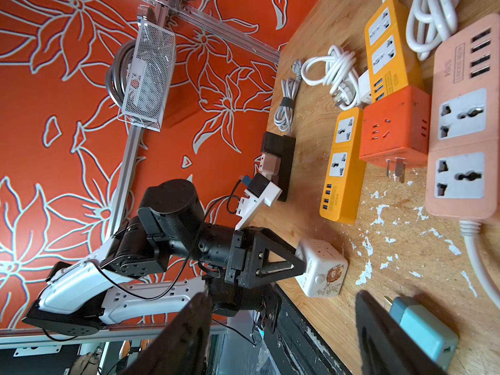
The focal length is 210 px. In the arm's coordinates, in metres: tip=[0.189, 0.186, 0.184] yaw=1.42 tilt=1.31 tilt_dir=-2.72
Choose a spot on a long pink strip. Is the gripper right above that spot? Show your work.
Long pink strip: at (468, 130)
Going straight down, the gripper lands at: (484, 304)
Offset right in the image: about 0.045 m (measured parallel to the ground, though from here the point appears left of the landing spot)
Offset up in the image: about 0.114 m
Image right, in the arm's axes = (cos(yaw), sin(yaw)) = (cos(1.42), sin(1.42)) = (0.150, 0.989)
Image up, in the arm's axes = (-sin(yaw), cos(yaw)) = (-0.989, 0.150)
Move = offset right * image right + offset up * image up = 0.045 * (0.150, 0.989) + 0.114 * (-0.989, 0.150) = (-0.106, 0.062) m
New position = tip + move = (0.189, 0.186) + (-0.106, 0.062) = (0.083, 0.248) m
Length of the move = sqrt((-0.106)^2 + 0.062^2) = 0.123 m
Lined up (within 0.02 m)? 0.123 >= 0.02, so no
